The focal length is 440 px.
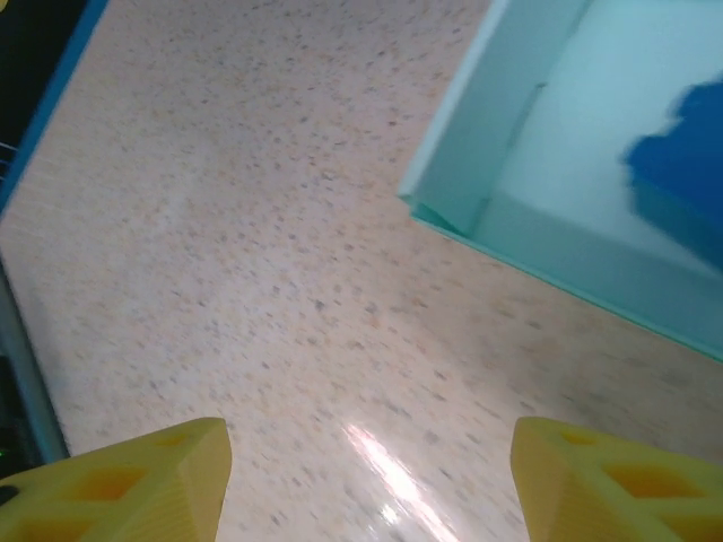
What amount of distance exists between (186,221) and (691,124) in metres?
0.241

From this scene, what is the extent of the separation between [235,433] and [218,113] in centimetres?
18.4

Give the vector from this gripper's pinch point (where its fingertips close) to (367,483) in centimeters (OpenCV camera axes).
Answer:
(0.0, 4.4, 7.3)

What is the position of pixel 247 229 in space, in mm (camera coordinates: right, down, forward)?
(-60, -24, 230)

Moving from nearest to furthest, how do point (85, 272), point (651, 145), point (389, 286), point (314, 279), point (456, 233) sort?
point (651, 145), point (456, 233), point (389, 286), point (314, 279), point (85, 272)

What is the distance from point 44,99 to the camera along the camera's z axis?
0.463m

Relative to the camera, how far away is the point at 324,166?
0.689 feet

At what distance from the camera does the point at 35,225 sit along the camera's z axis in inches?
15.19

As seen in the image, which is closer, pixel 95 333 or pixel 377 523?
pixel 377 523

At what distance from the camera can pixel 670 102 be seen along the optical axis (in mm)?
136

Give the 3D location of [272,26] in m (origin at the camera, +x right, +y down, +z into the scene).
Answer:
(-0.052, -0.144, 0.254)

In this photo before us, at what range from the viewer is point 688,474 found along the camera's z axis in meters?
0.066

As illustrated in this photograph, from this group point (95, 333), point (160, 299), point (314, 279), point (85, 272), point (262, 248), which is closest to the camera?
point (314, 279)

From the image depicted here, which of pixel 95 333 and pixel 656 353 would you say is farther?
pixel 95 333

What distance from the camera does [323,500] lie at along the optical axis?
0.175m

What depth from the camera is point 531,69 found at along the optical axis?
0.151 metres

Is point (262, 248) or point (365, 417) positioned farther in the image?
point (262, 248)

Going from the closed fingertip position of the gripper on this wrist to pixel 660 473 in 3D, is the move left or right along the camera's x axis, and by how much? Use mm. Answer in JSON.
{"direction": "right", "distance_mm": 46}

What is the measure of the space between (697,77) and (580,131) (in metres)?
0.034

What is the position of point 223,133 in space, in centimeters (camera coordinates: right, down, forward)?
(-8.3, -8.4, 26.0)

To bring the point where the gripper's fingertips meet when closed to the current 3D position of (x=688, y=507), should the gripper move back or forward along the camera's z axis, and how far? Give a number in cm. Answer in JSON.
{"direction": "back", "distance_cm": 3.5}

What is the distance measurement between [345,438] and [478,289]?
79mm

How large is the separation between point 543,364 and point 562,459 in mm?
74

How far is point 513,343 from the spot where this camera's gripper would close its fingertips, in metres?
0.074

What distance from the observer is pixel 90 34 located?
1.335 feet

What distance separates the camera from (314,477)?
17.9 cm

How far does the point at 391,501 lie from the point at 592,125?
149mm
